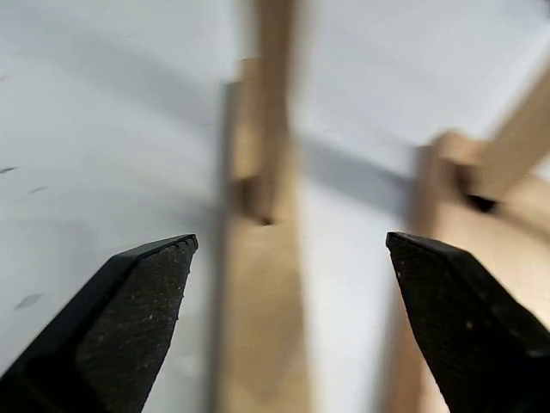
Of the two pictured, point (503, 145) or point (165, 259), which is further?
point (503, 145)

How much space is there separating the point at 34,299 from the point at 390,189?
191 mm

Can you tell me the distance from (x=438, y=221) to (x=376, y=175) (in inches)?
1.88

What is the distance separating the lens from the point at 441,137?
0.186 metres

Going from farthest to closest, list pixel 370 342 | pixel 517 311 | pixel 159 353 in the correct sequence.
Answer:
pixel 370 342, pixel 159 353, pixel 517 311

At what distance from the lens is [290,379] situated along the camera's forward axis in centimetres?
10.5

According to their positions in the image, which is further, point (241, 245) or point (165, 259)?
point (241, 245)

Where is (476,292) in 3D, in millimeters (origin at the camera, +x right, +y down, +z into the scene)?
(41, 15, 56)

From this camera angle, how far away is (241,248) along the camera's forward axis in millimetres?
124

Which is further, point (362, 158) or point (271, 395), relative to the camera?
point (362, 158)

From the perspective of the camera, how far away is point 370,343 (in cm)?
12.4

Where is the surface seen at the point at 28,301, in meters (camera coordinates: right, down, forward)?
(-0.101, 0.031, 0.102)

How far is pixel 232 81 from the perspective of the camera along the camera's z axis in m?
0.184

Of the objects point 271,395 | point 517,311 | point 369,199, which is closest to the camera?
point 517,311

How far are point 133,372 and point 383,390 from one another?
0.339 feet

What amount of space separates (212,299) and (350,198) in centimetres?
9.9

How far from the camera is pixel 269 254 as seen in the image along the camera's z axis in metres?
0.126

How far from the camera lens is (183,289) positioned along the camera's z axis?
0.091 m

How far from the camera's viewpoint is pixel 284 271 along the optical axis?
4.90 inches

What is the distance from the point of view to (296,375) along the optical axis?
0.350ft

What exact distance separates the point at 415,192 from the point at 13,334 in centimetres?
21.7

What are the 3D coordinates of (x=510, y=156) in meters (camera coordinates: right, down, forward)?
(0.115, -0.034, 0.133)

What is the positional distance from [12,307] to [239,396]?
3.71 inches
